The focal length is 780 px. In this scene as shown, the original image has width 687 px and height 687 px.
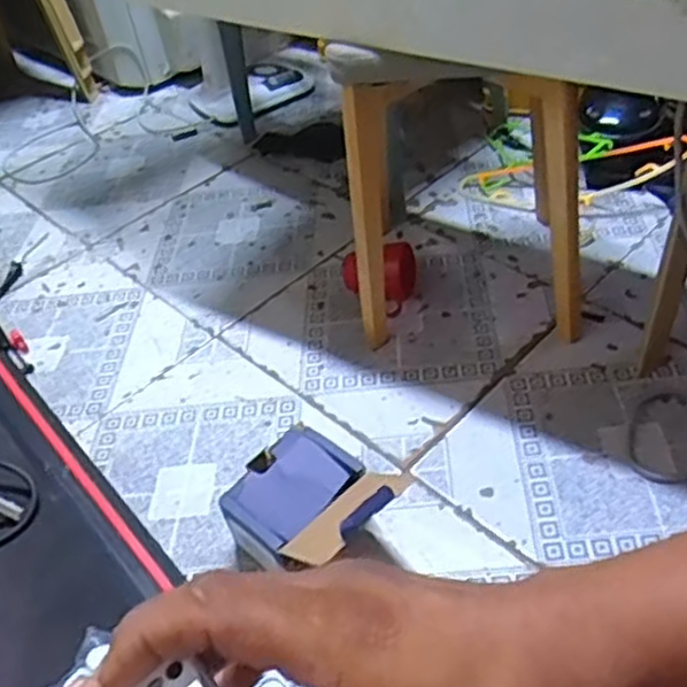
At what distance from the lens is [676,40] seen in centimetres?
68.5

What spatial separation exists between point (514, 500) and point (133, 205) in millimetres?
997

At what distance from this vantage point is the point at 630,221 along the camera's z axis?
1.315 metres

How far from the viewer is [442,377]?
1.105 meters

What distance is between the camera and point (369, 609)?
0.263 metres

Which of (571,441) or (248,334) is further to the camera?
(248,334)

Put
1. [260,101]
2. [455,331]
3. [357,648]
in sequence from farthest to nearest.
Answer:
[260,101] > [455,331] > [357,648]

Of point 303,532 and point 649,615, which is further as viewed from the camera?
point 303,532

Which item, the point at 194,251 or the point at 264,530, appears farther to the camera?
the point at 194,251

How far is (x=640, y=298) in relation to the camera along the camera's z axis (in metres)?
1.145

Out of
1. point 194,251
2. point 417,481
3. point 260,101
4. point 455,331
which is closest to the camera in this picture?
point 417,481

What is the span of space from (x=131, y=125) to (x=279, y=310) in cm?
84.3

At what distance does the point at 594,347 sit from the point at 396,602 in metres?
0.893

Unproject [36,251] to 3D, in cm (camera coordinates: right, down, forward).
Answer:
(-57.2, -17.5, 147.1)

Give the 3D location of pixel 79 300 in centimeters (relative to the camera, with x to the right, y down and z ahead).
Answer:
(-45.2, -7.6, 136.0)

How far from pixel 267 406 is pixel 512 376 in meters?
0.345

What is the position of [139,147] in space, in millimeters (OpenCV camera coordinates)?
(-460, -443, 1745)

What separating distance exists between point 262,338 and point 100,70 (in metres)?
1.115

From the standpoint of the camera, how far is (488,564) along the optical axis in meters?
0.897

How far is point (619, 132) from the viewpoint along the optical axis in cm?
134.0

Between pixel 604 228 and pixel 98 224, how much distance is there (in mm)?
950

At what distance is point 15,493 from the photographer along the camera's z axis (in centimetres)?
91.9

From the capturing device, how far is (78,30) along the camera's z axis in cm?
187.7
